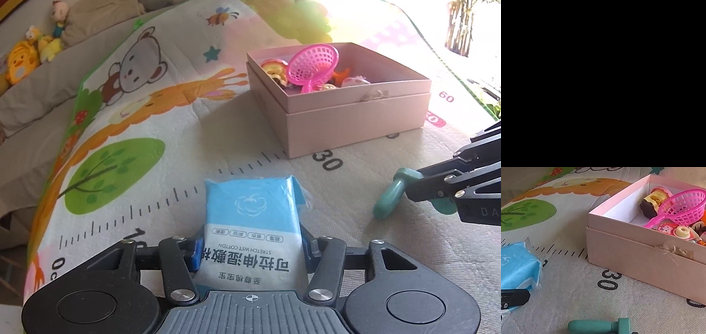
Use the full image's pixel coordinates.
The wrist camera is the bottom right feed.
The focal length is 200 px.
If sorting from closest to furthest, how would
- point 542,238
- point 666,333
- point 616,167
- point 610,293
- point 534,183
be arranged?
point 666,333 → point 610,293 → point 542,238 → point 616,167 → point 534,183

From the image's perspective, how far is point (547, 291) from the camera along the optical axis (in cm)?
21.7

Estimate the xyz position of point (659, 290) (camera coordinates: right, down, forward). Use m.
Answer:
(0.062, 0.043, 0.211)

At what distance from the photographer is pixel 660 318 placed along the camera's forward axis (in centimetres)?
18.2

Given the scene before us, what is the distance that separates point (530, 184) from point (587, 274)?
2.536 feet

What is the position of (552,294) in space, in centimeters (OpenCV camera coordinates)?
(-5.8, 4.7, 21.4)

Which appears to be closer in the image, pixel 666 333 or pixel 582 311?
pixel 666 333

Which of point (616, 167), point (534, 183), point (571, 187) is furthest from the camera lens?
point (534, 183)

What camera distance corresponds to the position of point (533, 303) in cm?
20.4

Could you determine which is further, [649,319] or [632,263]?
[632,263]

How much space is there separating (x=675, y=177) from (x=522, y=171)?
3.007 feet

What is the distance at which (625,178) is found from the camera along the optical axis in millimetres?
580

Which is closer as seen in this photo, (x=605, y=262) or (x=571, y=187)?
(x=605, y=262)

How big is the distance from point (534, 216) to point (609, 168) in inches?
15.67

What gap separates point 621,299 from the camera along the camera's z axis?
0.671 feet

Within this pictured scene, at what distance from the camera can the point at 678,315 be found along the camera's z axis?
0.184 meters

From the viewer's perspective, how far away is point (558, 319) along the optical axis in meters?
0.186

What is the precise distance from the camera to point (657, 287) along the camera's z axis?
0.214 metres

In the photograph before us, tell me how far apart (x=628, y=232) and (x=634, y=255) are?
0.090 ft

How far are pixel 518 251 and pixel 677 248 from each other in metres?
0.164

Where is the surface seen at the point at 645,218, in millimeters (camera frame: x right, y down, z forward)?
(71, -56, 335)

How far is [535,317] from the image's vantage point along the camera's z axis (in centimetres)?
18.9

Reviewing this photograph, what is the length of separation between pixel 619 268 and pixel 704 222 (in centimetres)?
16.2
